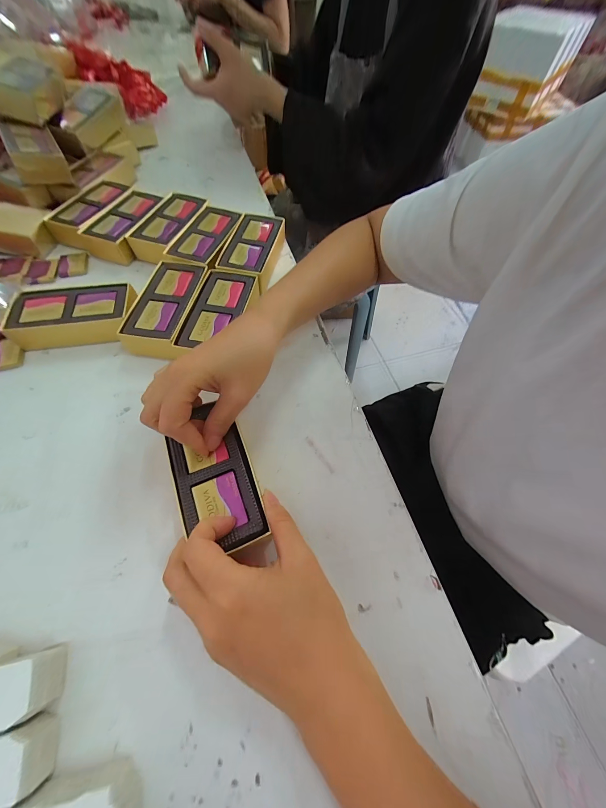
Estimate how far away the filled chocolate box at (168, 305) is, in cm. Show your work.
Edges: (178, 263), (140, 356)
Real size: about 10.8 cm
Size in the image = sqrt((178 - 140)^2 + (356 - 263)^2) = 100 px
Focal length: about 290 px
Depth = focal length * real size / size in the image = 290 * 10.8 / 100 = 31.3 cm
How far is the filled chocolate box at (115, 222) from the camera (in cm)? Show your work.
Edges: (133, 189), (101, 259)
Real size: about 10.4 cm
Size in the image = sqrt((133 - 101)^2 + (259 - 189)^2) = 77 px
Depth = focal length * real size / size in the image = 290 * 10.4 / 77 = 39.2 cm
